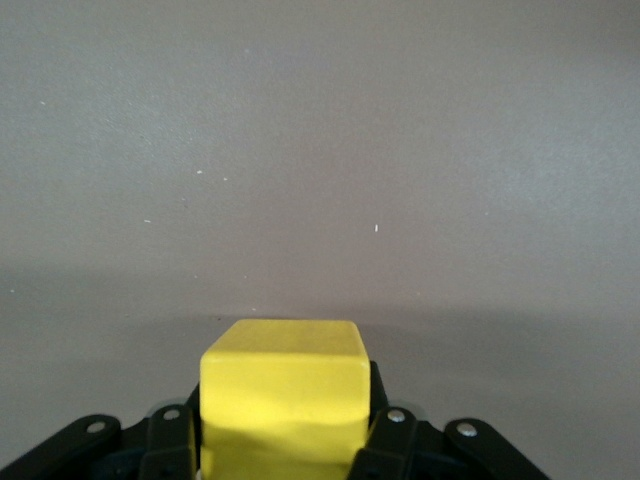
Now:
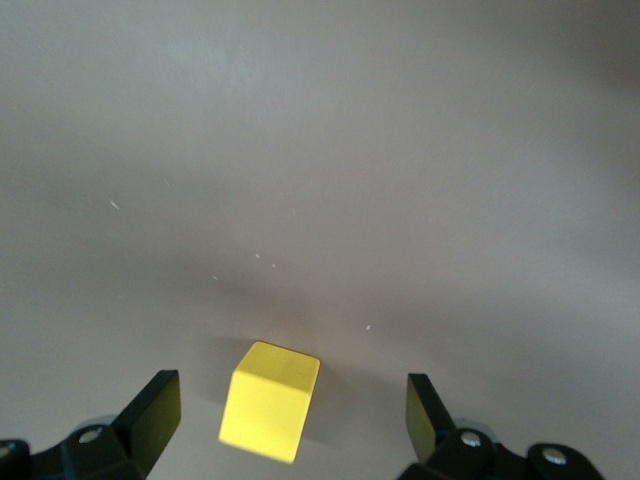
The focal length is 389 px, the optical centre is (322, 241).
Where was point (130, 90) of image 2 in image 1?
out of view
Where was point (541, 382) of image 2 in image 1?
[619, 235]
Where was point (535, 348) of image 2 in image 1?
[598, 191]
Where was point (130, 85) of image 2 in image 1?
out of view
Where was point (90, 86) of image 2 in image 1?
out of view
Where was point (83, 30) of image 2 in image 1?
out of view
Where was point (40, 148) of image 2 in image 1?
out of view
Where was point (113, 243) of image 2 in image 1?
out of view
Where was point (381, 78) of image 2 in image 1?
out of view
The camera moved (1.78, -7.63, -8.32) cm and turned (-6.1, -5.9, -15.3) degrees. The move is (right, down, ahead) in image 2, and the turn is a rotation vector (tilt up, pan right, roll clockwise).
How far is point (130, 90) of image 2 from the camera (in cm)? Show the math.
In image 1: out of view, so can't triangulate
Depth by eye ≈ 26.3 cm
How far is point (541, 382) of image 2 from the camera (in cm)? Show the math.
In image 1: (619, 235)
Lens distortion: small
Corrected for the turn = (619, 235) rotated by (6.1, 5.9, 15.3) degrees = (682, 283)
Disparity in x = 682 − 541 = 141 px
Pixels from centre = 682 − 322 = 360 px
Depth = (focal length × move right − pixels from centre × move ahead) ÷ disparity = (389 × 1.78 − 360 × (-8.32)) ÷ 141 = (692.42 − (-2995.2)) ÷ 141 = 3687.62 ÷ 141 = 26.2 cm
